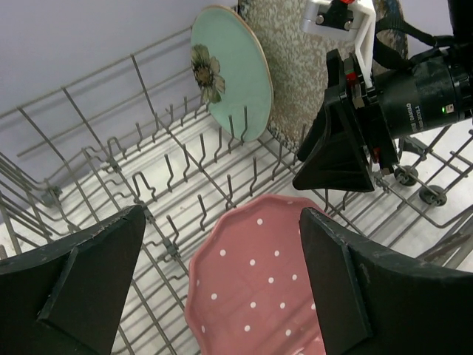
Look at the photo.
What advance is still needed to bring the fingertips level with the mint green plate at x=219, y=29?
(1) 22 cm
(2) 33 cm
2
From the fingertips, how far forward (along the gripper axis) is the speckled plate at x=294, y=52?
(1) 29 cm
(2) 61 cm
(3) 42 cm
1
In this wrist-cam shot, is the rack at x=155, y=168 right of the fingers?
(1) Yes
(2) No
2
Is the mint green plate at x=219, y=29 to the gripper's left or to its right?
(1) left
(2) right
1
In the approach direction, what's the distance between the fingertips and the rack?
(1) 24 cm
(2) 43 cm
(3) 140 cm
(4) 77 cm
1
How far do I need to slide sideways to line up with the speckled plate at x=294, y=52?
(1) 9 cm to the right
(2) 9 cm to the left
1
